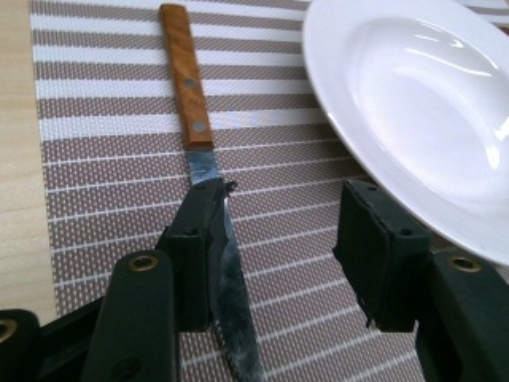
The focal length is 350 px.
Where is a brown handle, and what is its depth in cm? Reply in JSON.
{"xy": [196, 131], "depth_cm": 16.4}
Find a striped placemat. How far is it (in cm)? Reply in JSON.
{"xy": [115, 164], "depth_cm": 15.1}
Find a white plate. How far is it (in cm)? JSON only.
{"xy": [458, 123], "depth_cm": 23.3}
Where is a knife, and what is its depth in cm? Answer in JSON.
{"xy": [234, 325], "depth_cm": 13.4}
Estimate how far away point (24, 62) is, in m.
0.16
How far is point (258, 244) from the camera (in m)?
0.15
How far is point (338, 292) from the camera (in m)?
0.15
